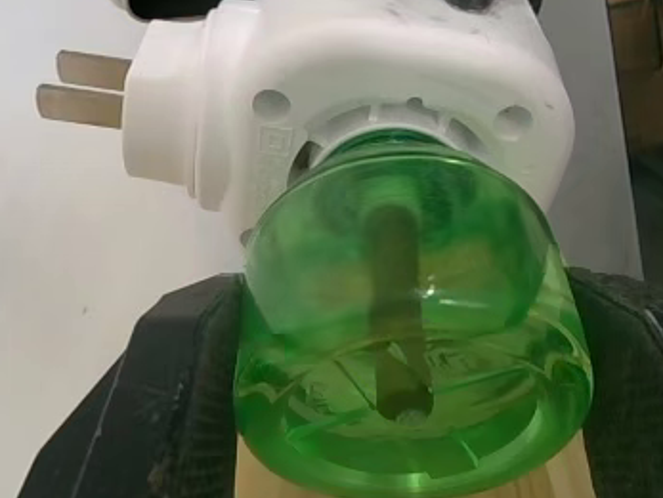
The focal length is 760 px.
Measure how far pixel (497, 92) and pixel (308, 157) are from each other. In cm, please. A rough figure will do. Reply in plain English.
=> A straight line from pixel (497, 92) to pixel (308, 157) would be 3 centimetres long.
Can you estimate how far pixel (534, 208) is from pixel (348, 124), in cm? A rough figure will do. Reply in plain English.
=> The distance separating pixel (348, 124) and pixel (534, 208) is roughly 3 centimetres.
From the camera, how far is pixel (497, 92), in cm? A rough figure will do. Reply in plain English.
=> In this image, the depth of pixel (497, 92) is roughly 11 centimetres.
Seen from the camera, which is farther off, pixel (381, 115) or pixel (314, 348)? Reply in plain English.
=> Measured from the camera, the farther of pixel (381, 115) and pixel (314, 348) is pixel (381, 115).
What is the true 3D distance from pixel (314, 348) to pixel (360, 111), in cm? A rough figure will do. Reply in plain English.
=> Between pixel (314, 348) and pixel (360, 111), the distance is 4 centimetres.
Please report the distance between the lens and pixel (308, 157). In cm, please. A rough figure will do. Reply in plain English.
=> Along the camera's viewing axis, pixel (308, 157) is 12 centimetres out.
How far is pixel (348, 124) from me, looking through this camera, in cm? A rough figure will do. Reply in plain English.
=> The depth of pixel (348, 124) is 11 centimetres.
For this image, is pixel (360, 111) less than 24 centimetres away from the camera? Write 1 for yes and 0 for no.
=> 1
